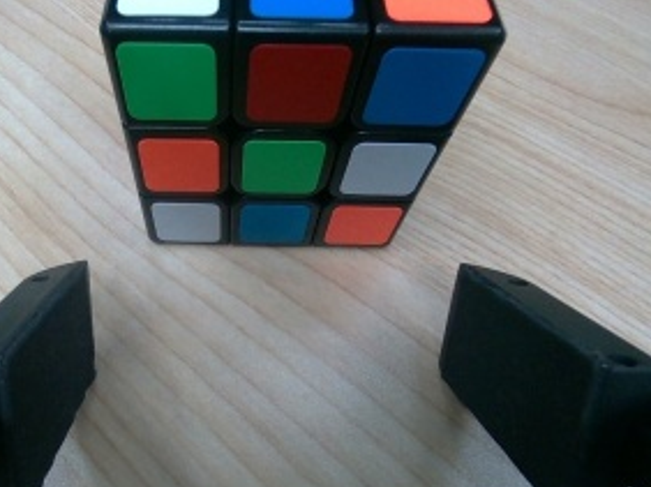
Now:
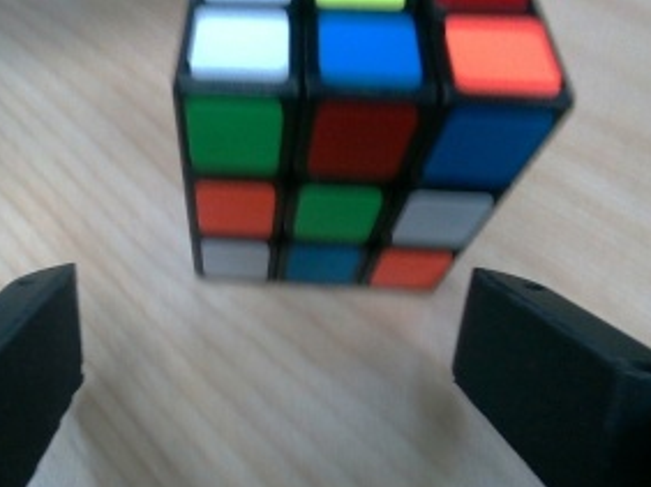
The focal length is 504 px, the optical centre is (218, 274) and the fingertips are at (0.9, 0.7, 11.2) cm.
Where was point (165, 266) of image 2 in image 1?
[118, 233]
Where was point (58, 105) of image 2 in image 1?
[4, 74]
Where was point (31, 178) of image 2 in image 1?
out of view
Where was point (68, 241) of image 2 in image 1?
[18, 211]
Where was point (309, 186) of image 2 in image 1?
[251, 136]
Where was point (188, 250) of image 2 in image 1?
[139, 214]
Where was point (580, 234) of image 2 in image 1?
[527, 185]
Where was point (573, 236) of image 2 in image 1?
[520, 187]
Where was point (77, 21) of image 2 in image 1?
out of view
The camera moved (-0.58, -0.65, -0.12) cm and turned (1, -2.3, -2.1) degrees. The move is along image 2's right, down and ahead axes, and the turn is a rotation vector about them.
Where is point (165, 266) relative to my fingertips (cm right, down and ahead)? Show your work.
In image 1: (118, 233)
Lens distortion: small
With the camera's turn undone = (118, 233) rotated by (-1, 2.3, 2.1) degrees = (140, 239)
Parallax in y = 239 - 266 = -27 px
Pixels from centre = 239 - 274 = -35 px
Depth = (focal length * move down - pixels from centre * move ahead) / parallax = (504 * (-0.65) - (-35) * (-0.12)) / (-27) = (-327.6 - 4.2) / (-27) = -331.8 / (-27) = 12.3 cm
Right of the camera = (x - centre x) * depth / focal length = (165 - 218) * 12.3 / 504 = -1.3 cm
Down from the camera = (y - centre y) * depth / focal length = (266 - 274) * 12.3 / 504 = -0.2 cm
From the fingertips = (right, down, depth) - fingertips = (-1.3, -0.2, 12.3) - (0.9, 0.7, 11.2) = (-2.2, -0.9, 1.1) cm
Between the fingers? maybe
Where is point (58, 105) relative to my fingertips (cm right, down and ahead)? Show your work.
In image 1: (4, 74)
Lens distortion: small
With the camera's turn undone = (4, 74) rotated by (-1, 2.3, 2.1) degrees = (36, 80)
Parallax in y = 80 - 105 = -25 px
Pixels from centre = 80 - 274 = -194 px
Depth = (focal length * move down - pixels from centre * move ahead) / parallax = (504 * (-0.65) - (-194) * (-0.12)) / (-25) = (-327.6 - 23.28) / (-25) = -350.88 / (-25) = 14.0 cm
Right of the camera = (x - centre x) * depth / focal length = (58 - 218) * 14.0 / 504 = -4.4 cm
Down from the camera = (y - centre y) * depth / focal length = (105 - 274) * 14.0 / 504 = -4.7 cm
From the fingertips = (right, down, depth) - fingertips = (-4.4, -4.7, 14.0) - (0.9, 0.7, 11.2) = (-5.3, -5.4, 2.8) cm
Between the fingers? no
